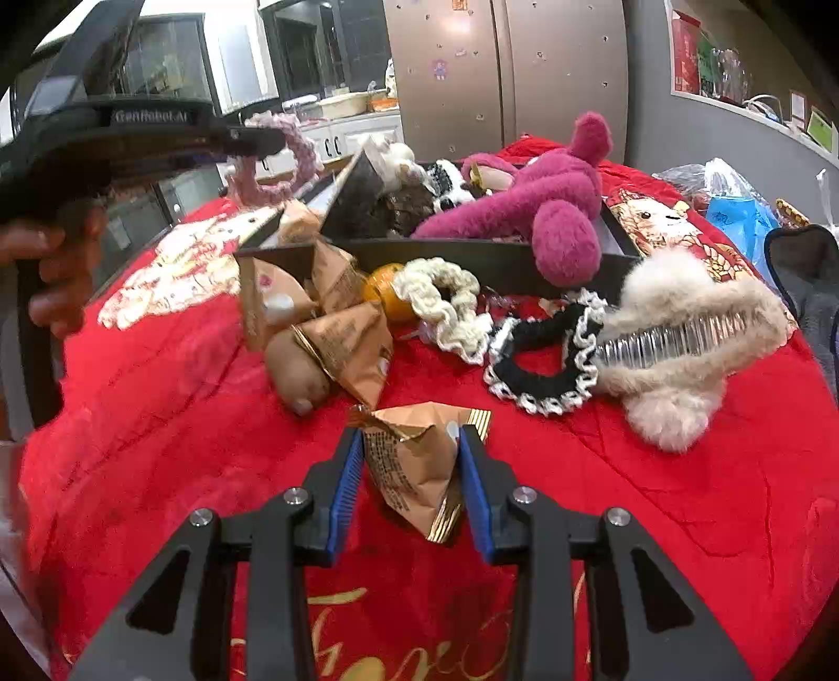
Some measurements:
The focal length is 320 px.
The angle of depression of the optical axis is 44°.
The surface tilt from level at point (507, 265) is 90°.
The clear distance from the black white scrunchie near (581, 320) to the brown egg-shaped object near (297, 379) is 0.079 m.
